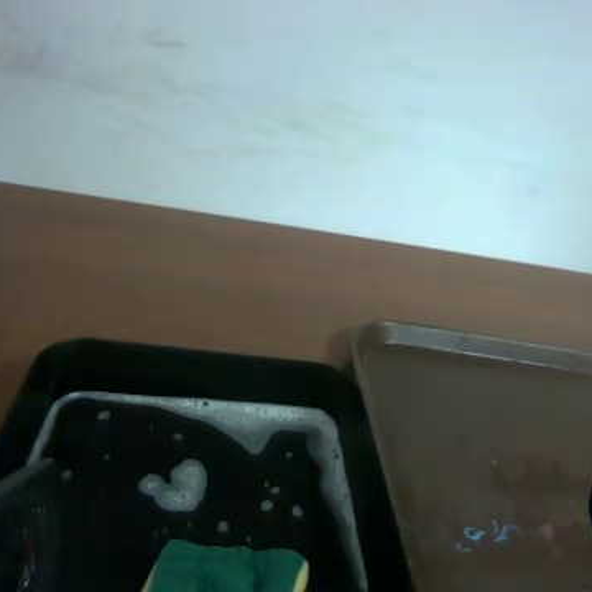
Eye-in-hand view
Q: What's the distance between the gripper's fingertips and the sponge, in cm? Round it.
A: Looks like 16cm.
Q: Could you tell me how far to the left or right the brown tray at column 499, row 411 is from the fingers, in cm? Round it.
A: Estimate: 13cm right.
Q: Is the brown tray beyond where the jaws end up after a 20cm advance along their pointing direction? Yes or no?
A: Yes.
